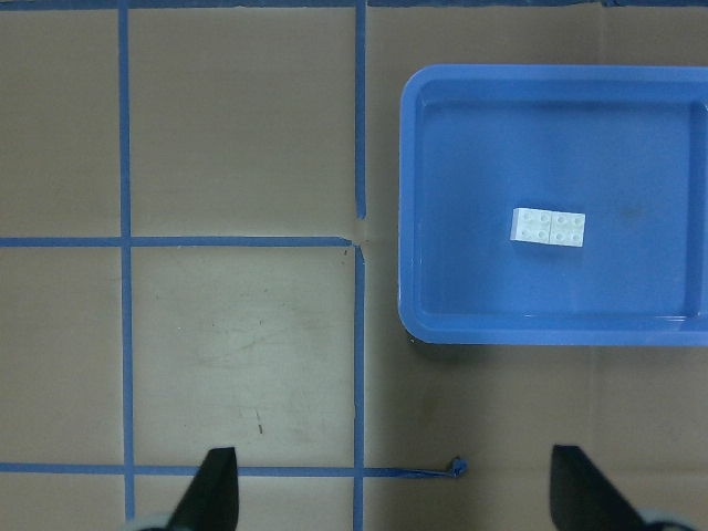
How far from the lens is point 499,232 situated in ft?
1.716

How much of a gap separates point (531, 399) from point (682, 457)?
6.62 inches

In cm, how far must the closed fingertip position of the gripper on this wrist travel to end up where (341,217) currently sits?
38.2

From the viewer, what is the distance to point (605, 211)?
20.42 inches

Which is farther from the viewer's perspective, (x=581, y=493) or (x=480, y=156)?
(x=480, y=156)

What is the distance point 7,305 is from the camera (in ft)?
1.764

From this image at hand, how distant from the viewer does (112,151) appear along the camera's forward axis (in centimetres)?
52.8

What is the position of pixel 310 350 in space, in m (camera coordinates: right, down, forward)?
(-0.051, 0.089, 0.533)

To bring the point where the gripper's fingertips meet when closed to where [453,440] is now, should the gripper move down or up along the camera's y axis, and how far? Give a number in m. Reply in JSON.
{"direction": "down", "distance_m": 0.125}

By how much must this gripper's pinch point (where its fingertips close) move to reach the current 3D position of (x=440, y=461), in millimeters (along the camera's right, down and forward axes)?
(74, 148, 375)

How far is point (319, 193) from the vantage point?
0.525m

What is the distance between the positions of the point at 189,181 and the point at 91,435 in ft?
0.949

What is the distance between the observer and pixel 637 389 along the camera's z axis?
20.73 inches

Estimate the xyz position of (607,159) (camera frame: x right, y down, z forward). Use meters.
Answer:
(0.251, -0.106, 0.516)

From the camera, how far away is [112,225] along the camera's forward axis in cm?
53.2

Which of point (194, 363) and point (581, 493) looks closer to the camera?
point (581, 493)

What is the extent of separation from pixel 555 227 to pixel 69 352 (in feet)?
1.696

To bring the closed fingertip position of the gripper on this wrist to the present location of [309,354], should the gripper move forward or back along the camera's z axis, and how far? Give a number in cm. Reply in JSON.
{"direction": "forward", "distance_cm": 37.3}

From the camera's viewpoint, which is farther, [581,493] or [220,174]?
[220,174]

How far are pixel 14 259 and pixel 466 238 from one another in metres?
0.472

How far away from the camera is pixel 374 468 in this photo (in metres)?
0.538

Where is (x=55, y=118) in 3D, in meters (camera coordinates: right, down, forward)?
(-0.313, -0.151, 0.527)

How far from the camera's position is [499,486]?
535 mm

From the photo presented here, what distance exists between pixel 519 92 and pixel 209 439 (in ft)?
1.556

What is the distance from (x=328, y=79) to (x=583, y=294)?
1.119 ft
